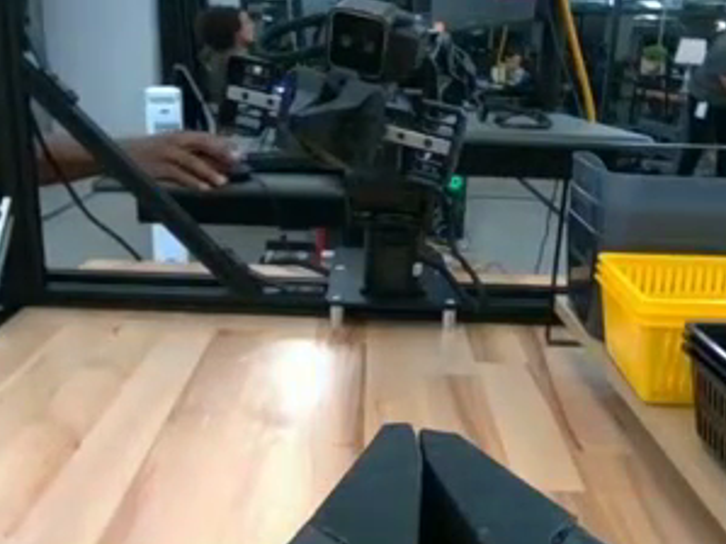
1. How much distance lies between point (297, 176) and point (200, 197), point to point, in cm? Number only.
14.4
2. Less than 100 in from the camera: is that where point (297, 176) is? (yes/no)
Yes
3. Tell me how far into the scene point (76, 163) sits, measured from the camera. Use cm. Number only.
79.6
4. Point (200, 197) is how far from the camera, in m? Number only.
1.054
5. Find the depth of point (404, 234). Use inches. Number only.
29.5
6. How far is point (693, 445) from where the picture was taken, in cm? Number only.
42.0
